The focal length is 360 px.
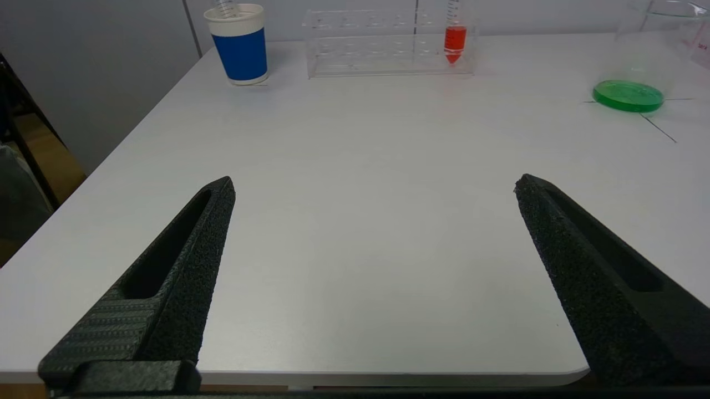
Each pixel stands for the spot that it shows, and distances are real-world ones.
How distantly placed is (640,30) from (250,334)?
0.518 metres

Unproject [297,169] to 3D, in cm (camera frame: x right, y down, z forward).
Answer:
(-5.3, -2.6, 35.1)

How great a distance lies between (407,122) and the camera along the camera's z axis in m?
0.410

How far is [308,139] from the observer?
0.392 metres

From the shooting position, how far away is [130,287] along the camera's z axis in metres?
0.077

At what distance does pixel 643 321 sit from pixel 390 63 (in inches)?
19.86

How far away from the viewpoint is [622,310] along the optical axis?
0.072 metres

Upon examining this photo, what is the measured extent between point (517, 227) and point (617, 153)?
16.1cm

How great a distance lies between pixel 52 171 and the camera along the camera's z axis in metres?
1.580

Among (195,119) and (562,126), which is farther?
(195,119)

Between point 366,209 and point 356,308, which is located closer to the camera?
point 356,308

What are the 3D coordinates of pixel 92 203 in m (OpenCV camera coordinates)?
(-0.239, 0.006, 0.327)

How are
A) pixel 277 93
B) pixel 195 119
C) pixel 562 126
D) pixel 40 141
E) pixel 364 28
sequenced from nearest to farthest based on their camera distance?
pixel 562 126 < pixel 195 119 < pixel 277 93 < pixel 364 28 < pixel 40 141

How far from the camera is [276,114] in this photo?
0.439 m

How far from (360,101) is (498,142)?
0.175 m

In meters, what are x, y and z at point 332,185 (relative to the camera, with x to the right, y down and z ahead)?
(-0.017, -0.010, 0.331)

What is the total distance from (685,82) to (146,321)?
0.638 meters

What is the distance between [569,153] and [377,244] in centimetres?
22.5

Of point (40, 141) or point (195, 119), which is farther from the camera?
point (40, 141)

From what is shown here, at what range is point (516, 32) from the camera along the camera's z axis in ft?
2.116

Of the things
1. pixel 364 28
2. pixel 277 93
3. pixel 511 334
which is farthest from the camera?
pixel 364 28

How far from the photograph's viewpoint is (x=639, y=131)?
0.379 m

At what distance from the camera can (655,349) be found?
64 mm
